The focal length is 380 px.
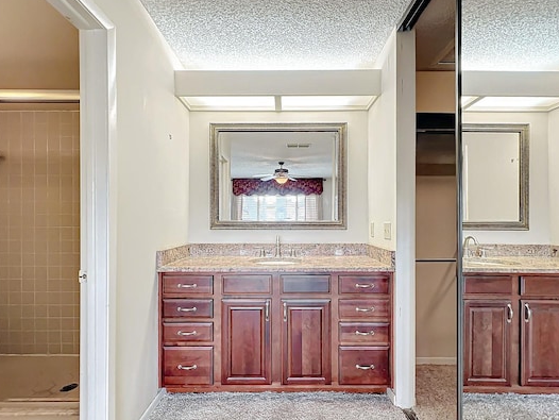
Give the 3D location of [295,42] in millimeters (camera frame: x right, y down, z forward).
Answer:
(112, -1132, 2603)

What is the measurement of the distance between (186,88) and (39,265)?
77.0 inches

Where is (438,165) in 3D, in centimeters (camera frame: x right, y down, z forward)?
(112, -31, 268)

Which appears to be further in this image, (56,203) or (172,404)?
(56,203)

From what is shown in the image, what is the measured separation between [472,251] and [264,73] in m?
1.94

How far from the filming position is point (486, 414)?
2210 mm

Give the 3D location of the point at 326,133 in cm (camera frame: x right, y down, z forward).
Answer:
(41, -66, 331)

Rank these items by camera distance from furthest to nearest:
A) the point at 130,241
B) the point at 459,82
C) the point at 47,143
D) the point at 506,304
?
the point at 47,143, the point at 506,304, the point at 130,241, the point at 459,82

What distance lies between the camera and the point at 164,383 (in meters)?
2.51

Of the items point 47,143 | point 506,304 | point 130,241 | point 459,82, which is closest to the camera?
point 459,82

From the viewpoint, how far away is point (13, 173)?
3.22 meters

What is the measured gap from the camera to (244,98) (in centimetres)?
299

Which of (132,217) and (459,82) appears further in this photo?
(132,217)

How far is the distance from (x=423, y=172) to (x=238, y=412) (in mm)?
2006

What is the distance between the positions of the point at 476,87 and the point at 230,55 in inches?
67.0

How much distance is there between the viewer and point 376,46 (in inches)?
105

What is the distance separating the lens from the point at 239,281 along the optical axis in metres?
2.57

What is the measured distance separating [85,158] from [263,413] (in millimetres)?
1773

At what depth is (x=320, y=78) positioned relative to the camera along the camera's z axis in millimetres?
2849

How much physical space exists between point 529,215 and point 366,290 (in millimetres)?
1203

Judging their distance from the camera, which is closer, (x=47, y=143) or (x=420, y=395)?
(x=420, y=395)

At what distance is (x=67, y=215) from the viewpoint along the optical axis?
3.25 metres

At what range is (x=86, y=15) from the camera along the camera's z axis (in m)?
1.64
